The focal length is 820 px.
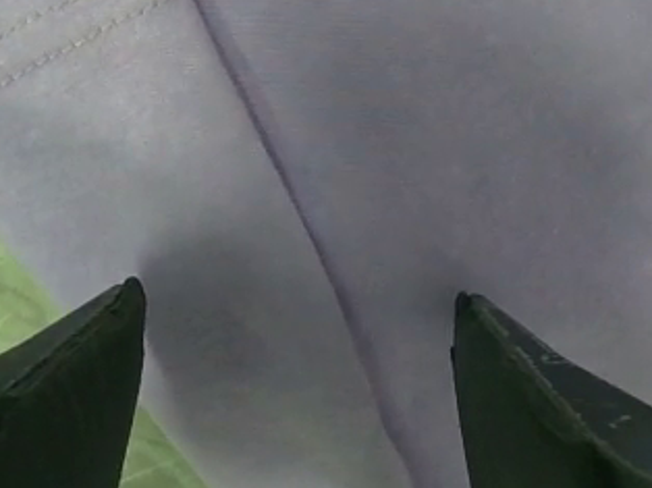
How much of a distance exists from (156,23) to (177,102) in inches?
0.57

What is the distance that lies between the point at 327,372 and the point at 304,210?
35 mm

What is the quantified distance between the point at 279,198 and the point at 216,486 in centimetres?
7.0

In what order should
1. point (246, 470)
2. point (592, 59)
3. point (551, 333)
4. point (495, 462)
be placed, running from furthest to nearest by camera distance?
point (246, 470) > point (551, 333) > point (592, 59) > point (495, 462)

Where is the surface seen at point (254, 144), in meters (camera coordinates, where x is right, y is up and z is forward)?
(-0.013, 0.018, 0.149)

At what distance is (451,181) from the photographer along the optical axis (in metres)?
0.148

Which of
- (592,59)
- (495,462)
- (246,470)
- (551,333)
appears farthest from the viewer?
(246,470)

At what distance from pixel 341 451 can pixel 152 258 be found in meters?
0.057

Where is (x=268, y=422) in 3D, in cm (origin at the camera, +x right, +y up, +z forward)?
(-1.2, -3.8, 17.3)

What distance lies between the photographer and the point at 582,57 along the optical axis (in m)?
0.137

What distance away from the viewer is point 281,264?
15.8 cm

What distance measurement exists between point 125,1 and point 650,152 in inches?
3.78

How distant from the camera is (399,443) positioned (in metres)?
0.172

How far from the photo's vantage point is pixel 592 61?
13.7 cm

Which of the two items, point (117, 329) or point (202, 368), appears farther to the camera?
point (202, 368)

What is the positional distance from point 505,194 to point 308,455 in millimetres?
71

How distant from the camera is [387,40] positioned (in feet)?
0.456

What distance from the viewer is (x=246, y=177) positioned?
152 millimetres

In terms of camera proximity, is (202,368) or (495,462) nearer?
(495,462)

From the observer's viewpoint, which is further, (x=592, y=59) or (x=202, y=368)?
(x=202, y=368)

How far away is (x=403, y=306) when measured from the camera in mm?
159

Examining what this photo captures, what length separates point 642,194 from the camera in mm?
146

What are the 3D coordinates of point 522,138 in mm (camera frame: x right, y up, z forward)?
(35, 19, 143)
